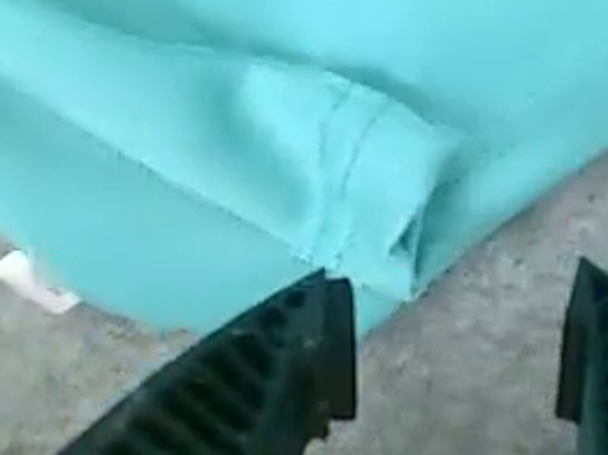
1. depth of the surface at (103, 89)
18.1 centimeters
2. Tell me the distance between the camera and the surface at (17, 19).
18.1 centimeters
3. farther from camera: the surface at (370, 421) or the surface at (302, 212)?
the surface at (370, 421)
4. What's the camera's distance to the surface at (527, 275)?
20.5 centimeters
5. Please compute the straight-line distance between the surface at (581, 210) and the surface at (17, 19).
10.7 centimeters
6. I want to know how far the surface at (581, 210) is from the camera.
19.9 centimeters
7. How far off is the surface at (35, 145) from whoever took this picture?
19.5 centimeters
